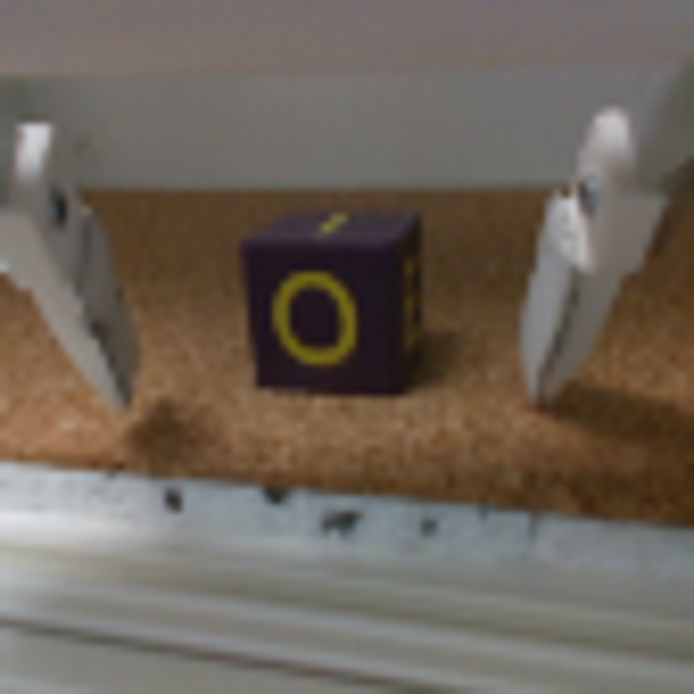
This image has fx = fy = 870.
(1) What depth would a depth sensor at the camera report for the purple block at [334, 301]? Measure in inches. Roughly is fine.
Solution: 8 inches.
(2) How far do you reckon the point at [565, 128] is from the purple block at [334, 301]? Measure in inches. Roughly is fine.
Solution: 11 inches.
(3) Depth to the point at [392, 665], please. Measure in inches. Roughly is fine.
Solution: 5 inches.
